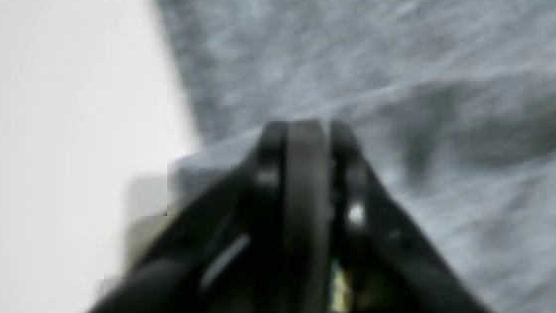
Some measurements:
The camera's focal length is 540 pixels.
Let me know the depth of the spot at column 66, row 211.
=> 170 mm
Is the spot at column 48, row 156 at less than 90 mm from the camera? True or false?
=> false
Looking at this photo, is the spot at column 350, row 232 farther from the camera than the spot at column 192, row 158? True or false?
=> false
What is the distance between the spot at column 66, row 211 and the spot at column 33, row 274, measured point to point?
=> 21 mm
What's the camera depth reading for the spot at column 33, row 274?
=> 165 mm
